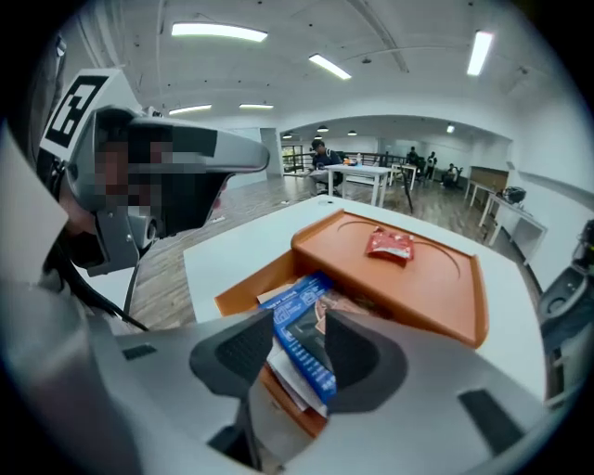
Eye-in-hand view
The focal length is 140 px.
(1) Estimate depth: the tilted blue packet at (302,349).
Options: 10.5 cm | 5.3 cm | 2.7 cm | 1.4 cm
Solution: 10.5 cm
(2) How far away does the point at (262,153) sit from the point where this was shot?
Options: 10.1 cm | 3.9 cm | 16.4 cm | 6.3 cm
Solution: 10.1 cm
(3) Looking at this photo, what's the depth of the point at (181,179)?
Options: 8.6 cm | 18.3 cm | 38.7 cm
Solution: 8.6 cm
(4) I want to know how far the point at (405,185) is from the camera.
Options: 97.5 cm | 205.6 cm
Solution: 205.6 cm
